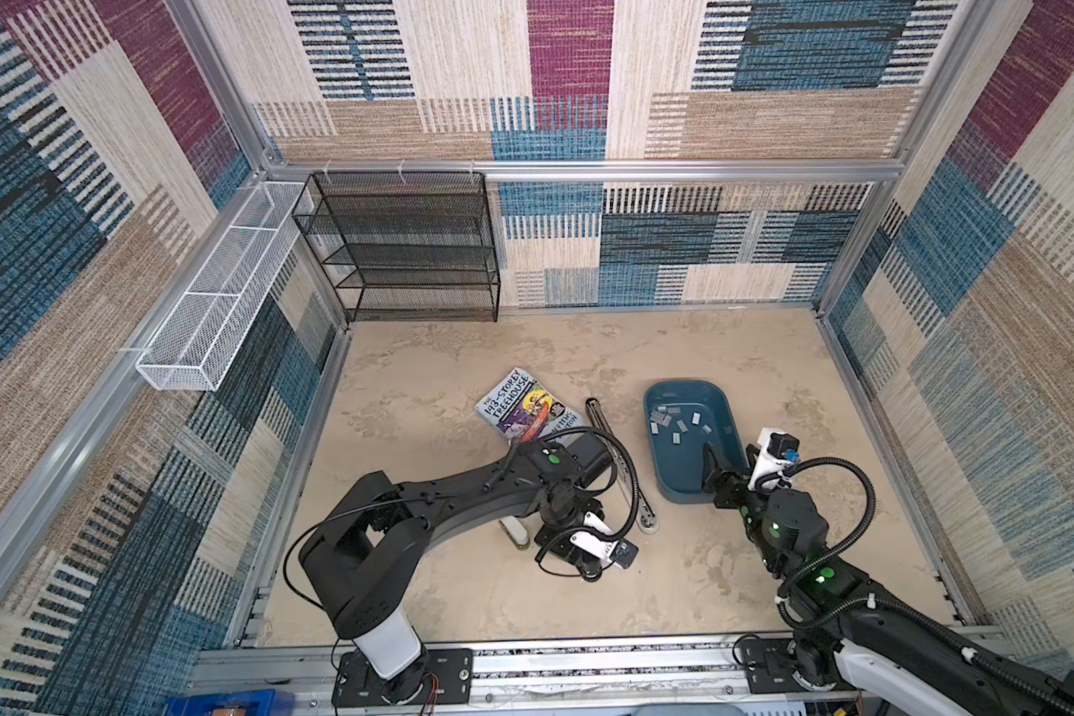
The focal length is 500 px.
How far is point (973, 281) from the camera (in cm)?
81.4
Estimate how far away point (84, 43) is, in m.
0.60
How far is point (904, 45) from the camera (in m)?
0.82
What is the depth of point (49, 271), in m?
0.56
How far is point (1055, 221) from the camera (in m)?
0.67
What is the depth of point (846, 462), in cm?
64.4
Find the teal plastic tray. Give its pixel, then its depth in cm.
(684, 416), 102.9 cm
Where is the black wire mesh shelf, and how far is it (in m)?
(395, 242), 1.123 m
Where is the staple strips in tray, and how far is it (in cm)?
(662, 417), 102.8 cm
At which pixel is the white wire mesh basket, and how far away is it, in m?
(187, 354), 0.706 m
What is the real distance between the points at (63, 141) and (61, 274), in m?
0.15
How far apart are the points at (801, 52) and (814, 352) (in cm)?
61.2
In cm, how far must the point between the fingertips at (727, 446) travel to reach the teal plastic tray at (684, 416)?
20.8
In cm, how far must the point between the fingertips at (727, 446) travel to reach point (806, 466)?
16.2
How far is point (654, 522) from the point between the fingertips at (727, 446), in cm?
19.2
